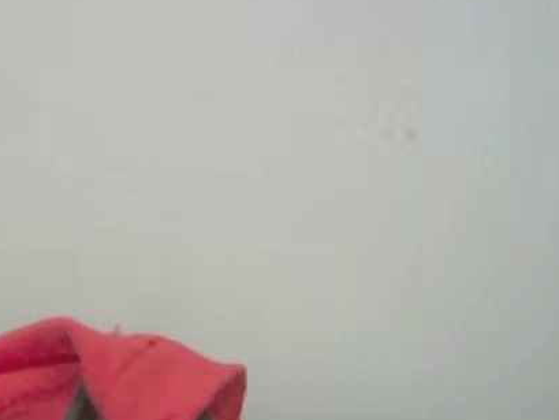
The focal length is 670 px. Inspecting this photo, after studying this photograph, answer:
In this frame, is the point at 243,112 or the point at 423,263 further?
the point at 423,263

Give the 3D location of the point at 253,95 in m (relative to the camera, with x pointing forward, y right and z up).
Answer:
(0.541, -0.022, 0.086)

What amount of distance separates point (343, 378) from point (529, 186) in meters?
0.219

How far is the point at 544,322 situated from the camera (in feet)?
2.058

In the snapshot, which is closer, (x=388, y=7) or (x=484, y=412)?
(x=388, y=7)

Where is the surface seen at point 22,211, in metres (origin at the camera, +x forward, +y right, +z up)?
(0.539, -0.211, 0.003)

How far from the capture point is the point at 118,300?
570 millimetres

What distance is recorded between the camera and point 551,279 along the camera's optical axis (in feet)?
2.023

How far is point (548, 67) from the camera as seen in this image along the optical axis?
565mm

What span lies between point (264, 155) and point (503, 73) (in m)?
0.185

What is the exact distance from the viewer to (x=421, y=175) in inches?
22.68

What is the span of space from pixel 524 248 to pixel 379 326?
0.435ft

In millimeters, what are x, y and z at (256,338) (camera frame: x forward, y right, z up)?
(596, -19, -113)

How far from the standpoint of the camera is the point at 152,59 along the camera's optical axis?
1.719 ft

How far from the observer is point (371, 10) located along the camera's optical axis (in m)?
0.536

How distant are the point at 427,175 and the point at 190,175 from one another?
188 mm

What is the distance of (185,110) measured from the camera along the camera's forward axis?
537 millimetres

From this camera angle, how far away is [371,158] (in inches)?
22.31

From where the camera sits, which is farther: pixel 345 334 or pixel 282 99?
pixel 345 334

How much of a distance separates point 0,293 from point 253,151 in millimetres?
247

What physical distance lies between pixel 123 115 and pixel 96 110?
21mm
